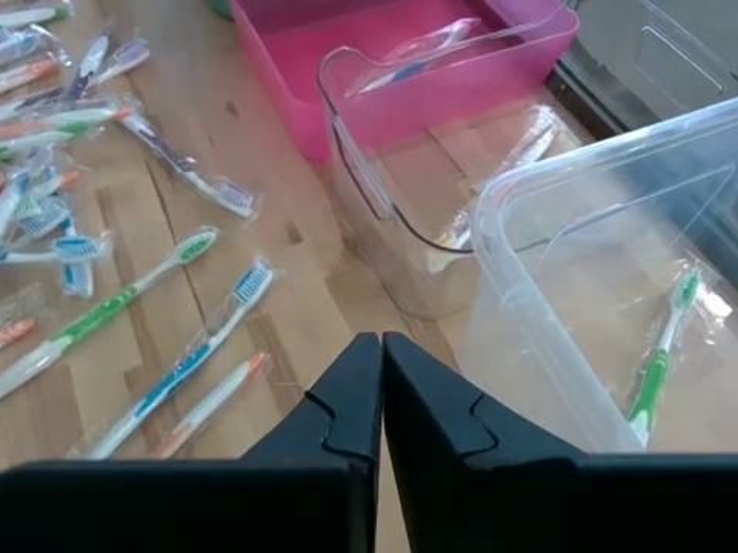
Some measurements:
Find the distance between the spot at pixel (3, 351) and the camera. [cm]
Roughly 30.9 centimeters

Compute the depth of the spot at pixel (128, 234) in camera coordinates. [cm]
Roughly 35.9 centimeters

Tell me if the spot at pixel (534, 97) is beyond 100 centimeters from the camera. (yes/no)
No

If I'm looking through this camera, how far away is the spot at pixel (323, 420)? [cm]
Roughly 6.7 centimeters

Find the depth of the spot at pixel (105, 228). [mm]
Roughly 360 millimeters

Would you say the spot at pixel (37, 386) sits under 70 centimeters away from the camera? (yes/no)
Yes

